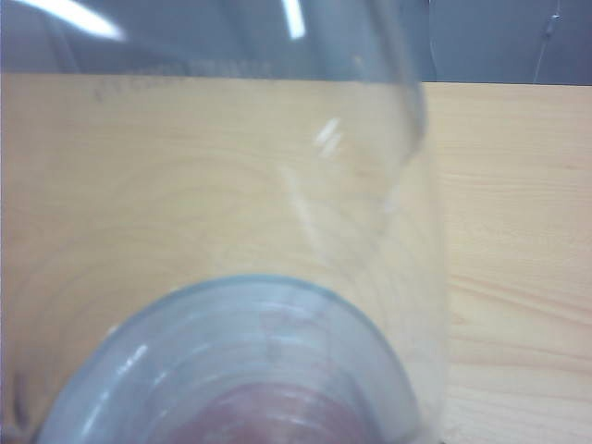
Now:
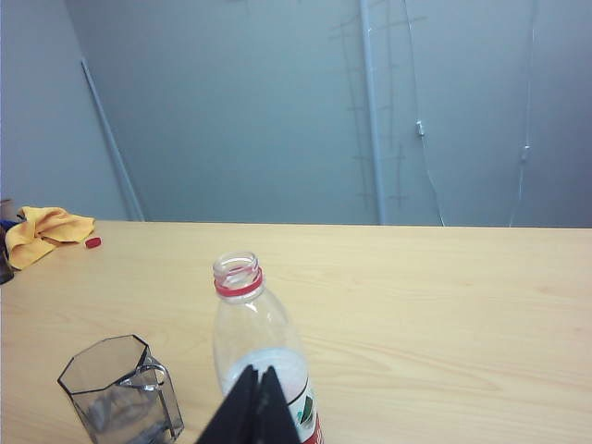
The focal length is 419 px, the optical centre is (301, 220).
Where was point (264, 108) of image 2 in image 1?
out of view
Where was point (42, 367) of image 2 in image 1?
out of view
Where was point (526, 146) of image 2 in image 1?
[555, 15]
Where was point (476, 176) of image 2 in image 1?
[489, 52]
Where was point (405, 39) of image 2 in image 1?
out of view
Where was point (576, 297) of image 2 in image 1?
out of view
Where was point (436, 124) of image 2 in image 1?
out of view
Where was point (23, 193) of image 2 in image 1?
out of view
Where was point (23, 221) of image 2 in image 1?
out of view
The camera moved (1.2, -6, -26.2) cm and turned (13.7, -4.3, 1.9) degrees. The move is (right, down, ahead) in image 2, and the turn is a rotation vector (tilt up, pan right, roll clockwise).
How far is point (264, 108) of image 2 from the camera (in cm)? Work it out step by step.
Match in image 1: out of view, so can't triangulate
Depth by eye ≈ 207.3 cm
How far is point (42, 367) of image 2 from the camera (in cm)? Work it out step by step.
Match in image 1: out of view, so can't triangulate
Depth by eye ≈ 58.1 cm
